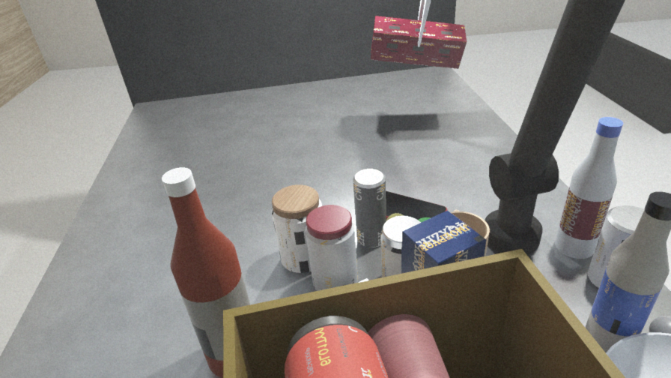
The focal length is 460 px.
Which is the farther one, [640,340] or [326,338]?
[640,340]

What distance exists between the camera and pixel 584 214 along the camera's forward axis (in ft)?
2.306

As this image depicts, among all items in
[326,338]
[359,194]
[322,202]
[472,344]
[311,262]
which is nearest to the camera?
[326,338]

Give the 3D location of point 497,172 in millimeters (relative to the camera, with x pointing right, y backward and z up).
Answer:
(253, -722, 25)

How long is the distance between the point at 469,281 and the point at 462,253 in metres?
0.056

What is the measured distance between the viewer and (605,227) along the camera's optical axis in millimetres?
653

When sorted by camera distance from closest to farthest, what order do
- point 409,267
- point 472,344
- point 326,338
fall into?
point 326,338 → point 472,344 → point 409,267

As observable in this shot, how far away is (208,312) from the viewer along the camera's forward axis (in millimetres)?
544

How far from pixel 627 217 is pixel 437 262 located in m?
0.328

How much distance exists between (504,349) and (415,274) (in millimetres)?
172

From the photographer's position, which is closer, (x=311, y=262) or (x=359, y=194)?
(x=311, y=262)

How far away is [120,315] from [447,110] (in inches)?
35.41

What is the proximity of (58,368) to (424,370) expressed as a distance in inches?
21.26

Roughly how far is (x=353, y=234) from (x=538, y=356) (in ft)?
0.971

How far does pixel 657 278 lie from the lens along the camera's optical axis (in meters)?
0.524

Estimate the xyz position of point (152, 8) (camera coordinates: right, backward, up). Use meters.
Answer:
(-0.507, -1.280, 0.498)

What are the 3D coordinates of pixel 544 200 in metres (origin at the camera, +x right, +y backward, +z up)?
(0.397, -0.880, -0.022)

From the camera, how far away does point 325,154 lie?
1.085 m

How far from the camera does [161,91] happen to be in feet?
4.632

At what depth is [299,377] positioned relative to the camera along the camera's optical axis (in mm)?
370

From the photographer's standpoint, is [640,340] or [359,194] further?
[359,194]

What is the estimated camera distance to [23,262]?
188.1cm

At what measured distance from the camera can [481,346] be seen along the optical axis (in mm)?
532
